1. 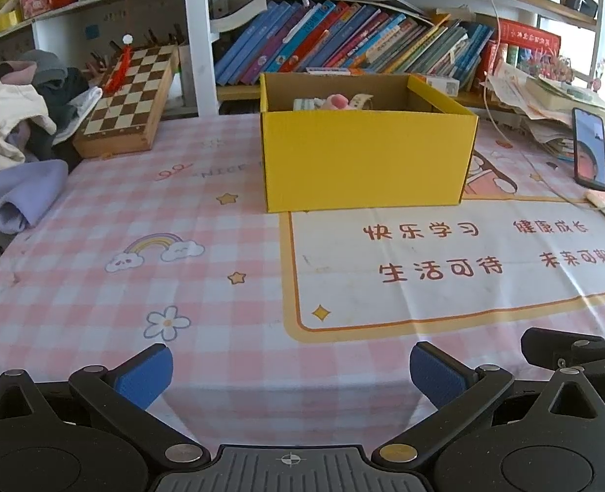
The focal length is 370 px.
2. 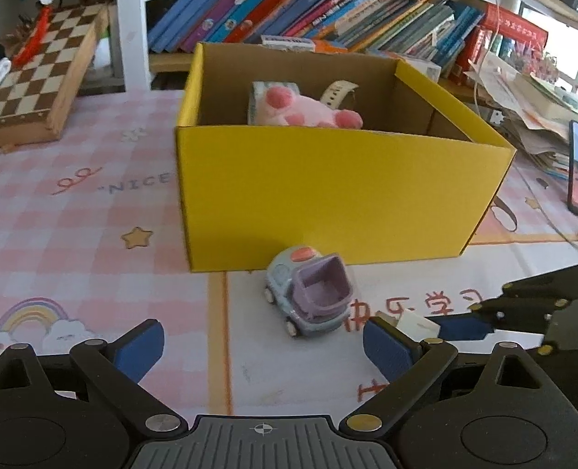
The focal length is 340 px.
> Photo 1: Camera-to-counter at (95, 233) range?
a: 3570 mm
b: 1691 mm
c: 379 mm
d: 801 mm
c
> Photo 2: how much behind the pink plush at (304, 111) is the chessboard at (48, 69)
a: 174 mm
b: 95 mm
b
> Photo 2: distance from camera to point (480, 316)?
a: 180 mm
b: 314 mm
a
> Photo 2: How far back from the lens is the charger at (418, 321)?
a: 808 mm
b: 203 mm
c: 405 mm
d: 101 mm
b
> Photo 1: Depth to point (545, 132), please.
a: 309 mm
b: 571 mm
b
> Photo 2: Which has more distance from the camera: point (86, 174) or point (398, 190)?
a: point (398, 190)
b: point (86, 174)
b
